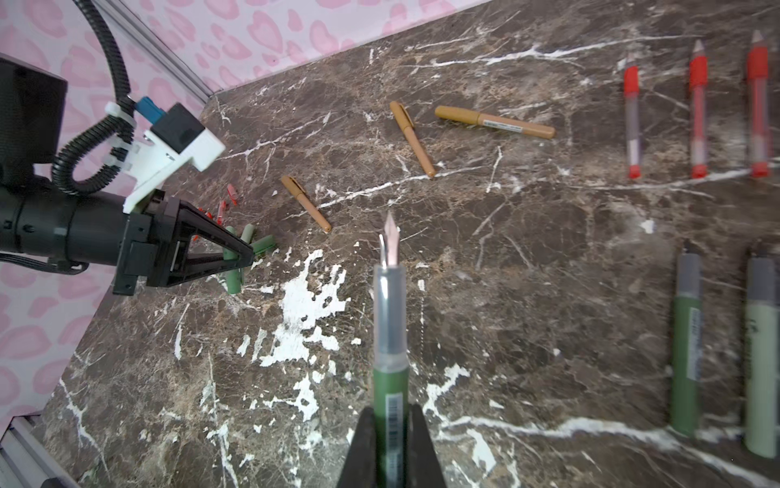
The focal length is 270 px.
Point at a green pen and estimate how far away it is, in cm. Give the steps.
Pixel: (686, 334)
Edges: (684, 434), (690, 243)
Apparent size = sqrt((690 - 684)^2 + (434 - 243)^2) = 191 px
Physical size ≈ 12.2 cm
Distance = focal length * physical size / apparent size = 270 * 12.2 / 191 = 17.2 cm
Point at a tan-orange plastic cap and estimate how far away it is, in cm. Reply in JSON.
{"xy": [464, 116], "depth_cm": 31.9}
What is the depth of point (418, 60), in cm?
41.1
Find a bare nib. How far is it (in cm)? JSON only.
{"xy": [391, 241], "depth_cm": 8.3}
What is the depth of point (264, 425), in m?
0.286
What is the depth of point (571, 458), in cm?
18.5
